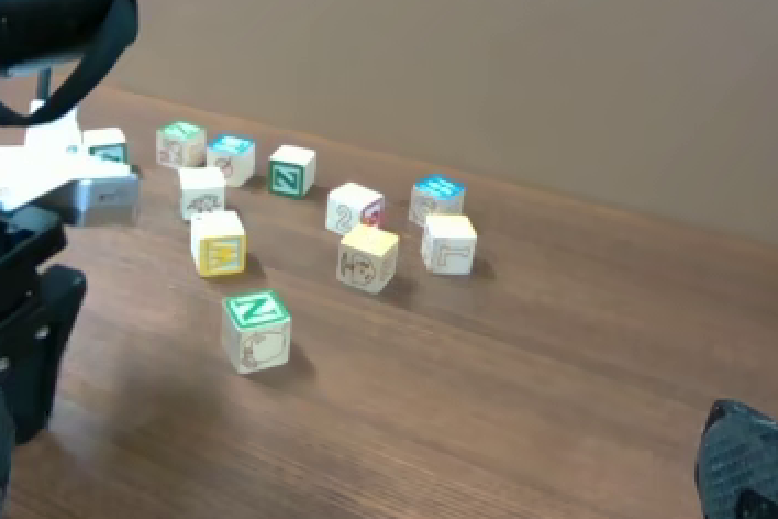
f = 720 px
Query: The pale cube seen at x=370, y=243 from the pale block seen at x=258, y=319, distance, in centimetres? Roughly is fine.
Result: 11 cm
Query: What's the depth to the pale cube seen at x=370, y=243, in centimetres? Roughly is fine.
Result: 46 cm
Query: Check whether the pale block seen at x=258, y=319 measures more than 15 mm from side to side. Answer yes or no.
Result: yes
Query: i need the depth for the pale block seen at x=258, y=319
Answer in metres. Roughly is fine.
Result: 0.37 m
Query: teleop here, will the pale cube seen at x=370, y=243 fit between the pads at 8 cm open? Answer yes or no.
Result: yes
